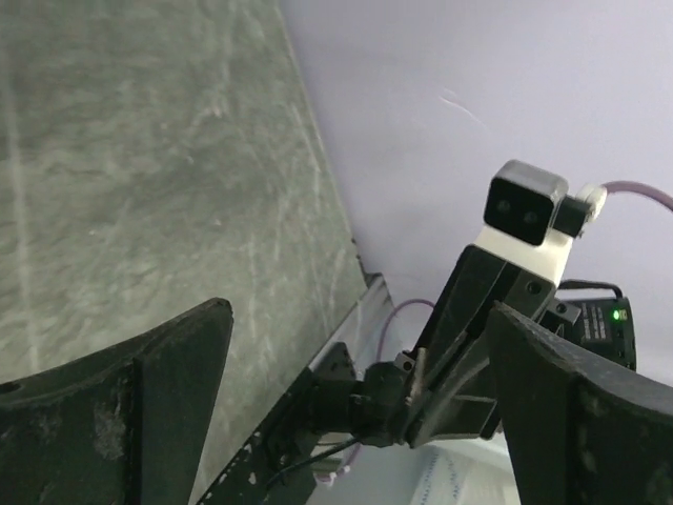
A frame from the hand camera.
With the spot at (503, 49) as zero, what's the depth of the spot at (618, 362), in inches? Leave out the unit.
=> -11.2
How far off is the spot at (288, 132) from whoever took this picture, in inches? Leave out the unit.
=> 24.4
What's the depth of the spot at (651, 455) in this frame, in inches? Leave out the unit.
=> 2.2
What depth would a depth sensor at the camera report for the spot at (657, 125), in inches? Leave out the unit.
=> 20.8
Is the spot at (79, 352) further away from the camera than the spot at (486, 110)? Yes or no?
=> no
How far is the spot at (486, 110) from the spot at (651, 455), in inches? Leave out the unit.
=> 24.5
